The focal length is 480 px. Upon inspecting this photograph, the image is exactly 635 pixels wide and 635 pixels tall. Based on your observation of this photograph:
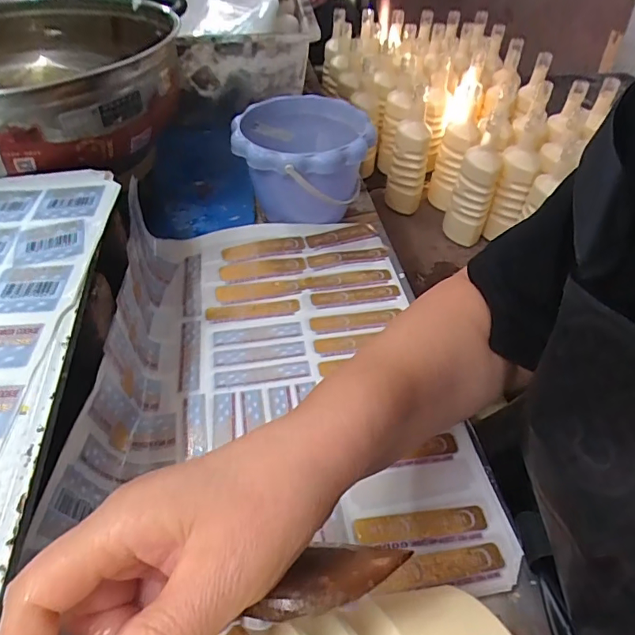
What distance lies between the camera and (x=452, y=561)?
0.323 m

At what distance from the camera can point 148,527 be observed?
0.556 ft

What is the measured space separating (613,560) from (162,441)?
0.305m

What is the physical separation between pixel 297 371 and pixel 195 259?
0.598 ft

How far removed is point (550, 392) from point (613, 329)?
5.1 cm

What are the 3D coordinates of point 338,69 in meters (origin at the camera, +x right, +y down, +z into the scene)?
(0.056, -0.664, 1.298)

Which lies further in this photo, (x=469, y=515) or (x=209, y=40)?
(x=209, y=40)

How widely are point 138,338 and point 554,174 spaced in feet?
2.506

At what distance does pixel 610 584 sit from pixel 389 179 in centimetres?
98.4

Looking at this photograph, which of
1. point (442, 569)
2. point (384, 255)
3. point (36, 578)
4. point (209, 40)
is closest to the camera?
point (36, 578)

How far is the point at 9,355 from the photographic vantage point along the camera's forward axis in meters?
0.276

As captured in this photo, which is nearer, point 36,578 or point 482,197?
point 36,578

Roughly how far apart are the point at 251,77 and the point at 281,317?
1.393ft

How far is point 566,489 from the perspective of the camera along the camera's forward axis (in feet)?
0.797

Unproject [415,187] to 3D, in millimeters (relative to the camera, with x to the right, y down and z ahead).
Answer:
(214, -285, 1062)

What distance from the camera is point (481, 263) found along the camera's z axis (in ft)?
1.156

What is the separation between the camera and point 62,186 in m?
0.391

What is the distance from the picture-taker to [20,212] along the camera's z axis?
1.217ft

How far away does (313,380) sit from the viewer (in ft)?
1.392

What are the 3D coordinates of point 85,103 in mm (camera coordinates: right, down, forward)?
(-187, -173, 391)

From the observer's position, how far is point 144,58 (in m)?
0.416

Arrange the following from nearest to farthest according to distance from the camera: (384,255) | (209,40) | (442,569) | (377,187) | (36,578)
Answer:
(36,578), (442,569), (384,255), (209,40), (377,187)
